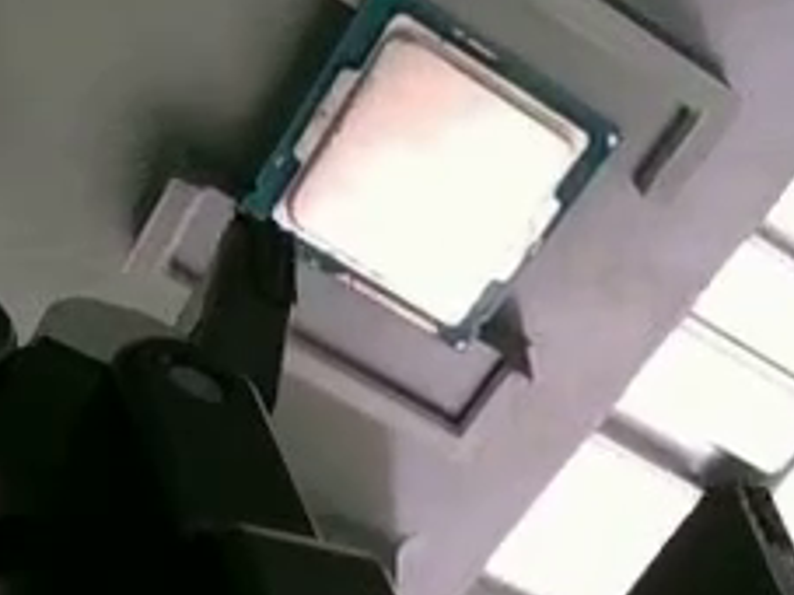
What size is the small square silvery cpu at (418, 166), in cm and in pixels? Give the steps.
Real size ~ 3.6 cm
Opposite edges: (310, 92), (535, 246)
Apparent size = sqrt((535 - 310)**2 + (246 - 92)**2) = 273 px
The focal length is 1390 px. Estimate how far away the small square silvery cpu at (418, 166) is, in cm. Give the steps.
Depth = focal length * real size / apparent size = 1390 * 3.6 / 273 = 18.3 cm
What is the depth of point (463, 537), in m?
0.228
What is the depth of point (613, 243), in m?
0.199
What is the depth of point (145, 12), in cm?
18.3
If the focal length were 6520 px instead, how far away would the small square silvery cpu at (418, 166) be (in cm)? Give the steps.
Depth = focal length * real size / apparent size = 6520 * 3.6 / 273 = 86.0 cm
